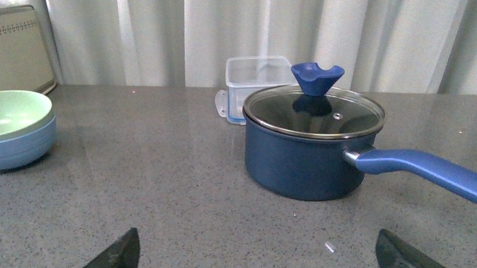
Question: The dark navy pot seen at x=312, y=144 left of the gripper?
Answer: no

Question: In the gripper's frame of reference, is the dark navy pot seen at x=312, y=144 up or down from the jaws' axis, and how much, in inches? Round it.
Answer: 3in down.

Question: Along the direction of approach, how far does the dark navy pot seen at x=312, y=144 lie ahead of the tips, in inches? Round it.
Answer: Approximately 9in.

